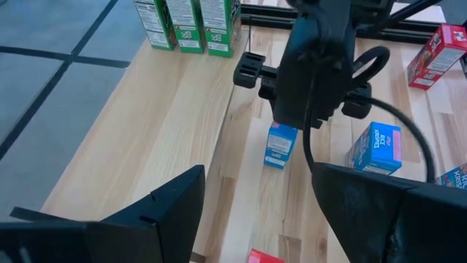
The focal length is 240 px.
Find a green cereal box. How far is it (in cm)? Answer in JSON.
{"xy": [185, 13], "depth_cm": 36.3}
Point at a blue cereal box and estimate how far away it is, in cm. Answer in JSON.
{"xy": [373, 156], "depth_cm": 34.9}
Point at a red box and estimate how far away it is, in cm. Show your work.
Location: (445, 48)
Edges: (425, 45), (448, 68)
Size in the image = √((448 - 425)² + (68 - 45)²) = 33 px
Actual size ≈ 7.1 cm
Depth = focal length · actual size / size in the image = 240 · 7.1 / 33 = 51.6 cm
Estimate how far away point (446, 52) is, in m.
0.479
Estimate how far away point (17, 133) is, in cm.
152.7
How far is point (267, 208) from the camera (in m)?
0.433
